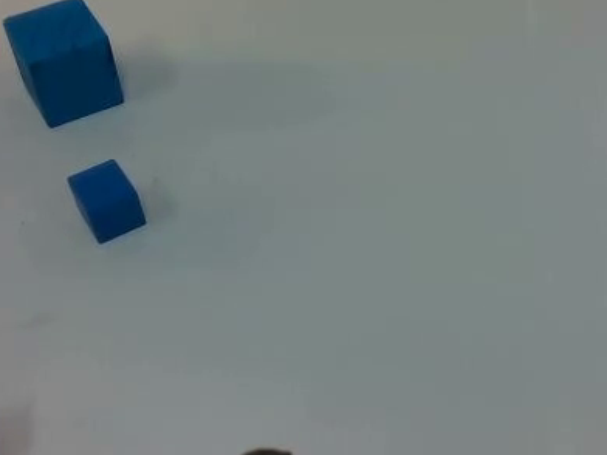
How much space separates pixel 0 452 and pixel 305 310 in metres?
0.16

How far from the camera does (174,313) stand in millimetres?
489

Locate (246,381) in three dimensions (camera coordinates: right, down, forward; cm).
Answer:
(-2.8, 7.5, 45.9)

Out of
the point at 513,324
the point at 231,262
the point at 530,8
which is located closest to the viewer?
the point at 513,324

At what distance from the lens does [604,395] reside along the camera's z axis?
445 mm

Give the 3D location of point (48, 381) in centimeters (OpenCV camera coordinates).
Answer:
(-12.4, 7.5, 46.4)

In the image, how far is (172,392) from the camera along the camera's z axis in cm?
45.7

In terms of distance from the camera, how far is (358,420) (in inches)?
17.38

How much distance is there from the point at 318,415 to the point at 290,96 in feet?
0.77

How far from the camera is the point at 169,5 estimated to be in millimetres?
671

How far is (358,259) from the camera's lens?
0.51 meters

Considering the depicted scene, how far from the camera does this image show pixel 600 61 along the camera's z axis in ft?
2.01

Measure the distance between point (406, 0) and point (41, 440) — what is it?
39.3 centimetres

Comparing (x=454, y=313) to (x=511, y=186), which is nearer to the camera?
(x=454, y=313)

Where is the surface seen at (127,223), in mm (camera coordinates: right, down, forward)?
(-97, -2, 525)

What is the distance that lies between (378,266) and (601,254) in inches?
4.73

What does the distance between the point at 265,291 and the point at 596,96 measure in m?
0.25

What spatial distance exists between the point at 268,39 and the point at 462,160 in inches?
6.63

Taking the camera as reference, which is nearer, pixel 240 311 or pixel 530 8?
pixel 240 311

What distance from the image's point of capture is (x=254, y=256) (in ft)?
1.68

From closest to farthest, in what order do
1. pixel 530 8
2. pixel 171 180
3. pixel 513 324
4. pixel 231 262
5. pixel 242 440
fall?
1. pixel 242 440
2. pixel 513 324
3. pixel 231 262
4. pixel 171 180
5. pixel 530 8

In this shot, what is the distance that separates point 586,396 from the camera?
1.460 ft

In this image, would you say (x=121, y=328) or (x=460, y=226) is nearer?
(x=121, y=328)
